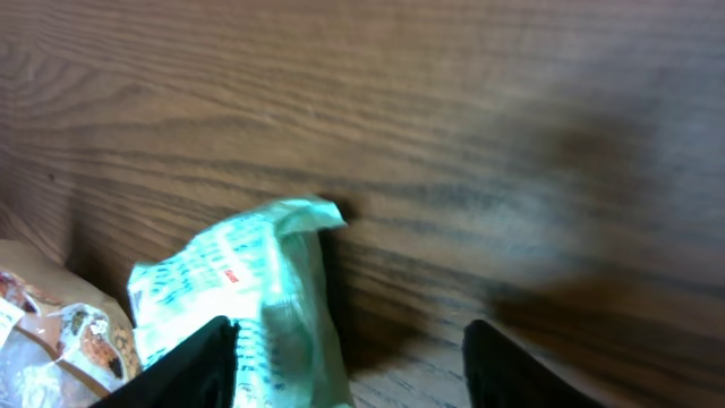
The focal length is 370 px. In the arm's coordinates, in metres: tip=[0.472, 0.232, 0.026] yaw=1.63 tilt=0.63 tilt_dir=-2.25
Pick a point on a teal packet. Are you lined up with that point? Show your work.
Teal packet: pixel (261, 297)
Spot straight below the gripper: (400, 307)
Gap right in the image ≈ -0.025 m
Gap up in the image ≈ 0.010 m
Image right, in the arm's axes = (cos(yaw), sin(yaw)) = (cos(1.63), sin(1.63)) = (-0.059, 0.998)
Image up, in the arm's axes = (-sin(yaw), cos(yaw)) = (-0.998, -0.059)
Move = gap right × image right + gap up × image up = -0.025 × (-0.059, 0.998) + 0.010 × (-0.998, -0.059) = (-0.009, -0.026) m
New position = tip + move = (0.472, 0.232) + (-0.009, -0.026) = (0.463, 0.206) m
Length of the move = √((-0.009)² + (-0.026)²) = 0.028 m
Lined up (within 0.02 m)? 0.028 ≥ 0.02, so no
